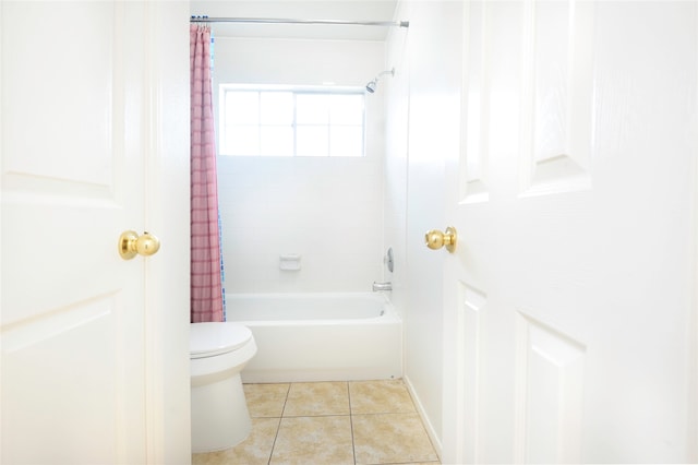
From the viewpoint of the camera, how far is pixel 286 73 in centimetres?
285

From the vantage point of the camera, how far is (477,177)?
2.22 feet

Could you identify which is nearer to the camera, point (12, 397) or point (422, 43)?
point (12, 397)

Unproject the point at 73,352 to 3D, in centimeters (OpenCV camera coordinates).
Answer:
(-44, 19, 56)

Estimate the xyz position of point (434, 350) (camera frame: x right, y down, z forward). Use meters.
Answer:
(0.37, 0.51, 1.51)

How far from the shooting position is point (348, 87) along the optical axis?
2906mm

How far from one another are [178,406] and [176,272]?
35 centimetres

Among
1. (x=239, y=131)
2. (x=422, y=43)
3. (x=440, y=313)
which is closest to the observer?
(x=440, y=313)

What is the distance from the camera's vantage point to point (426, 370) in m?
1.63

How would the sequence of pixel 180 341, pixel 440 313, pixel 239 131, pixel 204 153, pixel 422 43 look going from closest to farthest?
pixel 180 341, pixel 440 313, pixel 422 43, pixel 204 153, pixel 239 131

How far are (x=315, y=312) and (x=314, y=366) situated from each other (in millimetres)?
778

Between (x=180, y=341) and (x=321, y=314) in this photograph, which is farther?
(x=321, y=314)

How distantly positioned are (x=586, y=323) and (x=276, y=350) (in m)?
1.94

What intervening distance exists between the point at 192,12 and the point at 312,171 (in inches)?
54.7

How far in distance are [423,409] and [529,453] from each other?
1292mm

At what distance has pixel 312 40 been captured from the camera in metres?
2.82

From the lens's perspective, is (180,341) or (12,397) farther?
(180,341)

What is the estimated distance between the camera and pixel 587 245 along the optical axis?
385 millimetres

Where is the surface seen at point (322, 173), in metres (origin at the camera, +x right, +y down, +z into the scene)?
(-0.22, -0.49, 2.93)

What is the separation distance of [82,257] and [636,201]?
0.75m

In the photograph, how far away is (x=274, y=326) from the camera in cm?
210

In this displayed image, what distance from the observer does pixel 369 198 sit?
2.95m

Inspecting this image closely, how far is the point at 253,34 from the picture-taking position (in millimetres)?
2736
